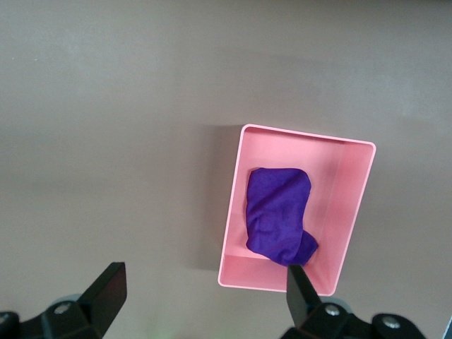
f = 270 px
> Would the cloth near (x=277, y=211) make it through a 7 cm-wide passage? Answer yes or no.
no
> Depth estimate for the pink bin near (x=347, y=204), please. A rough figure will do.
approximately 54 cm
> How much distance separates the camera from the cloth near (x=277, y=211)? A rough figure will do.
approximately 59 cm
